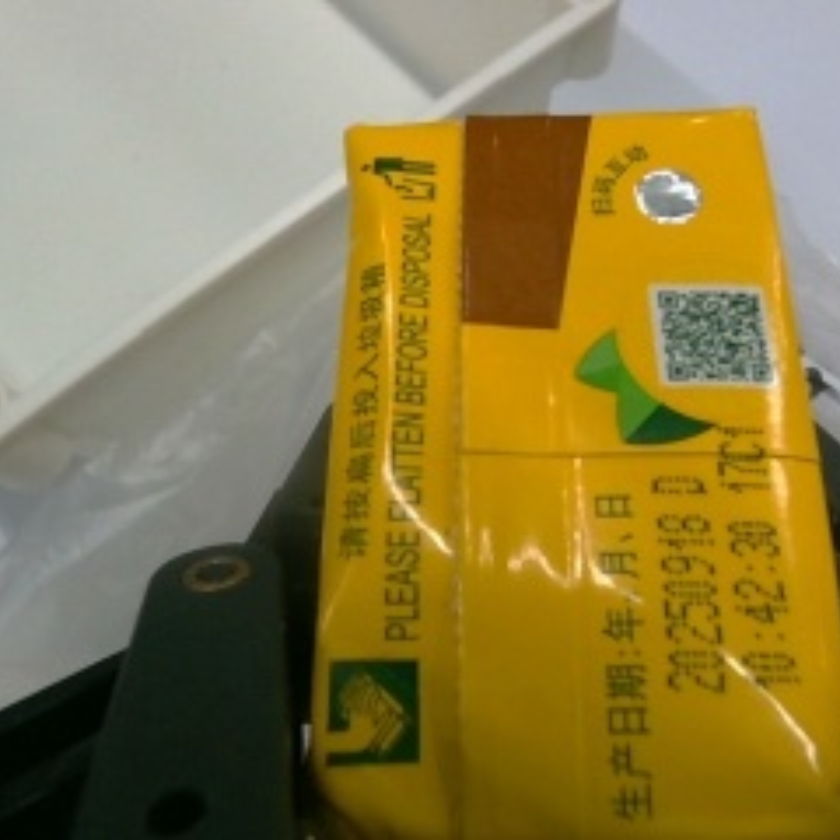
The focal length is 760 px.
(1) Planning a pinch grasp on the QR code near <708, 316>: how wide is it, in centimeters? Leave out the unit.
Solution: 1.1
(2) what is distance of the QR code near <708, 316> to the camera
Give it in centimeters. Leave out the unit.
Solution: 7.7
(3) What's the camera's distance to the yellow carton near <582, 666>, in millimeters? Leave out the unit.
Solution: 66
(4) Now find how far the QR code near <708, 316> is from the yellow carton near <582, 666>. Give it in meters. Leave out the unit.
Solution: 0.037
